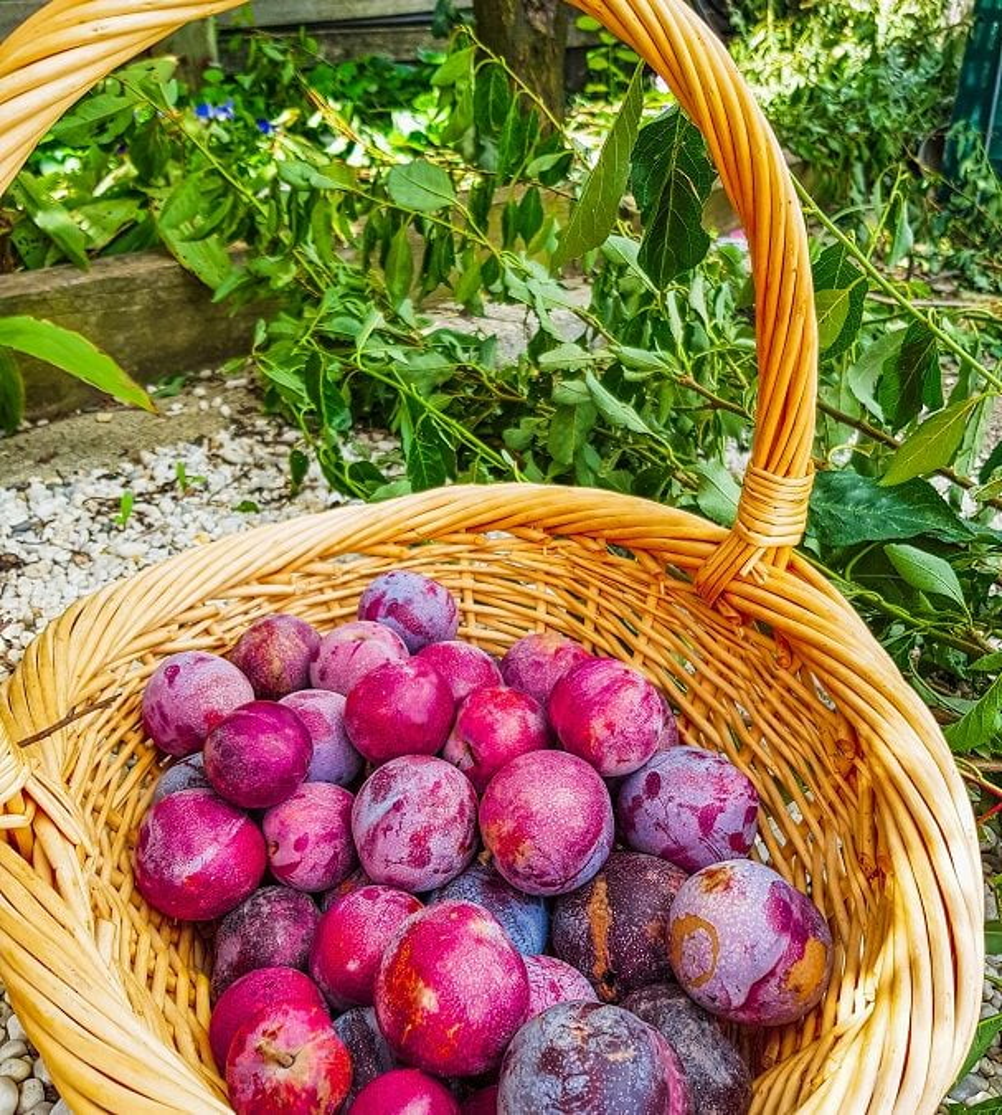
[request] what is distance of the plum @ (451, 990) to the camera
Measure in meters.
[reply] 0.484
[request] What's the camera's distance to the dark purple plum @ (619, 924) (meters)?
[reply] 0.542
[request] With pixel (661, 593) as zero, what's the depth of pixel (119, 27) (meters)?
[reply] -0.152
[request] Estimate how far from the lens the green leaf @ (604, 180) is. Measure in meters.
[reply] 0.572
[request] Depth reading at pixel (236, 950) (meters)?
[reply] 0.543
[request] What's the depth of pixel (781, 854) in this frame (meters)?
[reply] 0.583
